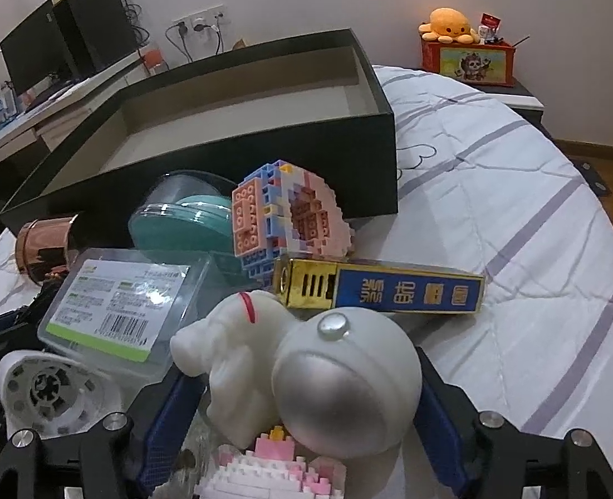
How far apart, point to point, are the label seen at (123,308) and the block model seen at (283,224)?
7.5 centimetres.
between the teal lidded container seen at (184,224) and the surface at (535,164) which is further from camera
The surface at (535,164).
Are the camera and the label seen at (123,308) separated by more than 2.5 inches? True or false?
True.
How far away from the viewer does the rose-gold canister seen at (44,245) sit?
15.4 centimetres.
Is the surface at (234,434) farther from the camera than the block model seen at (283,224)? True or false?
False.
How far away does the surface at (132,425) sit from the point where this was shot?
6.6 centimetres.
